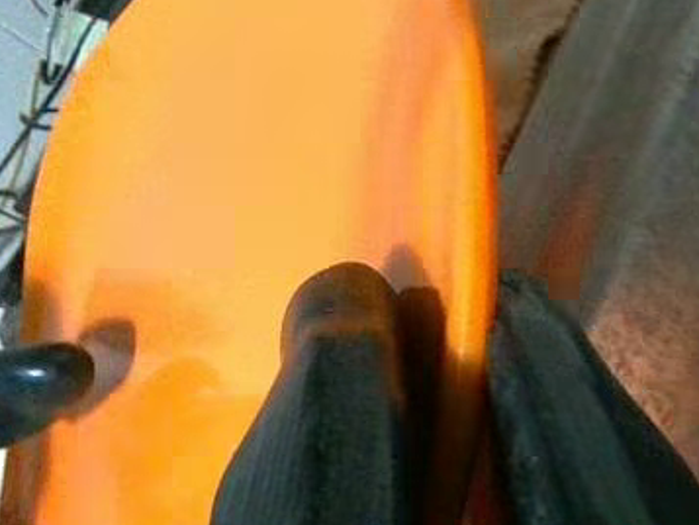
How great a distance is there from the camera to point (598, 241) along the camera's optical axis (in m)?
0.145

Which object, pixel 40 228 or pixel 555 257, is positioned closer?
pixel 555 257

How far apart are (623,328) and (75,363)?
5.00 inches

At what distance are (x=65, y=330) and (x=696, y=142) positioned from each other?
18.8 centimetres

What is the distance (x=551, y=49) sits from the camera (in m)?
0.181

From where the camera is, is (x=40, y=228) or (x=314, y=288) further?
(x=40, y=228)

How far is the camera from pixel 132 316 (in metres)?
0.220

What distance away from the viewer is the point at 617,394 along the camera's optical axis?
70 mm

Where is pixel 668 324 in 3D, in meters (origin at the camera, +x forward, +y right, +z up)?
(0.148, 0.060, -0.011)

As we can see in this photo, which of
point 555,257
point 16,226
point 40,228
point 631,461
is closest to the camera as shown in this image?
point 631,461

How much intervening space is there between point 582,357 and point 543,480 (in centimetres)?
1.3

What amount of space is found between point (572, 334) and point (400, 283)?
4.8 cm

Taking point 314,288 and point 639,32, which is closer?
point 314,288

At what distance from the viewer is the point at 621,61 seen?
0.160 m

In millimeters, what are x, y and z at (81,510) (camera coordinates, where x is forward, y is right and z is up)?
(223, -75, -69)

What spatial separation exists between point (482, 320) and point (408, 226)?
5.3 cm

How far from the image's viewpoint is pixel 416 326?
0.084 meters

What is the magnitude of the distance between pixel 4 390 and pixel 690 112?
0.167 m

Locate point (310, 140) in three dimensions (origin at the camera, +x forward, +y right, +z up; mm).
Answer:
(158, -8, 25)

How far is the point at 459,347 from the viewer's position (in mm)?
76

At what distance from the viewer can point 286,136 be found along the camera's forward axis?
0.536ft

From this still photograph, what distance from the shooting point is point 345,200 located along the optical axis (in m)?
0.150

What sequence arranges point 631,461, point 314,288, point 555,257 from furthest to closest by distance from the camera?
point 555,257
point 314,288
point 631,461
